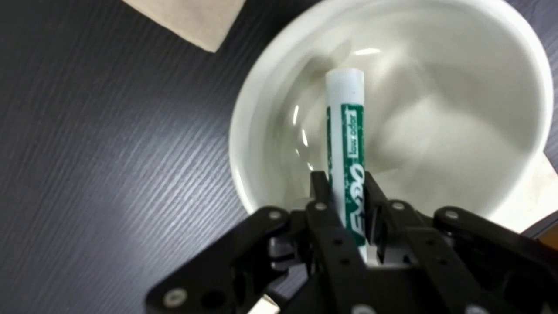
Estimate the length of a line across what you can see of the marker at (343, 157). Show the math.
Actual span: about 1.7 cm
Edge pixels: (328, 157), (363, 157)
Span in pixels = 363 - 328 = 35 px
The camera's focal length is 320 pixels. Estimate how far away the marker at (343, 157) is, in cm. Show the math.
Depth = focal length * actual span / span in pixels = 320 * 1.7 / 35 = 15.5 cm
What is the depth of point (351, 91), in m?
0.154
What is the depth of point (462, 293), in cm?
7.5
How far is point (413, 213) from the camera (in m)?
0.123
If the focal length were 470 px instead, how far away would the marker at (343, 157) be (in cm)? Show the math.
Depth = focal length * actual span / span in pixels = 470 * 1.7 / 35 = 22.8 cm
